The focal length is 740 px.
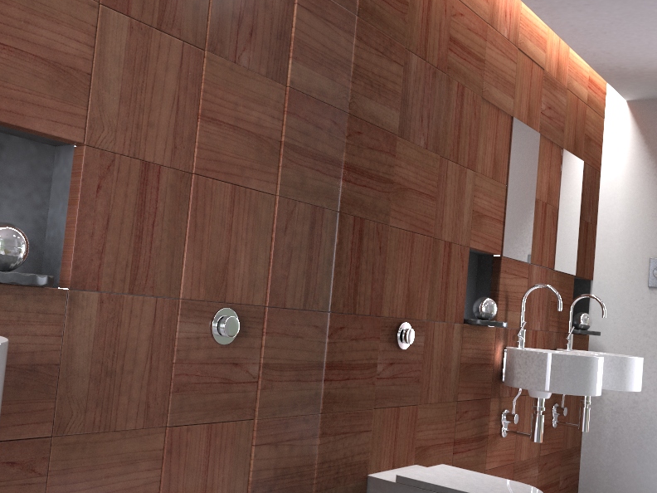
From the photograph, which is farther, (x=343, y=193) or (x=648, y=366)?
(x=343, y=193)

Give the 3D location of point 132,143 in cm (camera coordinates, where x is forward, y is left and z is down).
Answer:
(171, 46, -24)

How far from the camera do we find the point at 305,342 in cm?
221

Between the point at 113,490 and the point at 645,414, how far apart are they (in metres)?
1.25

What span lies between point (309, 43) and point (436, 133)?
463 millimetres

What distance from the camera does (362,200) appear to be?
228 cm

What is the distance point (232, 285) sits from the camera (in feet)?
6.46

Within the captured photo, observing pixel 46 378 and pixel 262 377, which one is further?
pixel 262 377

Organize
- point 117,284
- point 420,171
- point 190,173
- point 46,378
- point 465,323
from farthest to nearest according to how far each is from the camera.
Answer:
point 420,171 > point 465,323 > point 190,173 > point 117,284 > point 46,378

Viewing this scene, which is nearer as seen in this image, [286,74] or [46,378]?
[46,378]

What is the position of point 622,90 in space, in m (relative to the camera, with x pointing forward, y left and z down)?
(1.85, -0.73, -0.38)

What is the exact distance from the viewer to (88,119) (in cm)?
161

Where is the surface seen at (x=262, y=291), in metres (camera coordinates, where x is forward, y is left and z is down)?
(2.07, 0.19, 0.13)

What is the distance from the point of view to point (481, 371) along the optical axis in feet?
6.48

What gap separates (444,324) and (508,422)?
0.32 m

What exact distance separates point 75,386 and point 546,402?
114 centimetres

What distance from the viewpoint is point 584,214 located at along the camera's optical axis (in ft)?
6.11

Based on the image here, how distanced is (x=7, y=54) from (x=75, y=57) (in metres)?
0.16

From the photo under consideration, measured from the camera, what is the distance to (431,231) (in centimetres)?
212

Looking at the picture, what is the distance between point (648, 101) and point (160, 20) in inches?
46.9

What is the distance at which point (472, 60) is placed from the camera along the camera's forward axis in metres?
2.11

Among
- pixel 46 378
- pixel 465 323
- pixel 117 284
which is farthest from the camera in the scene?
pixel 465 323

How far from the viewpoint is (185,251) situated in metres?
1.84
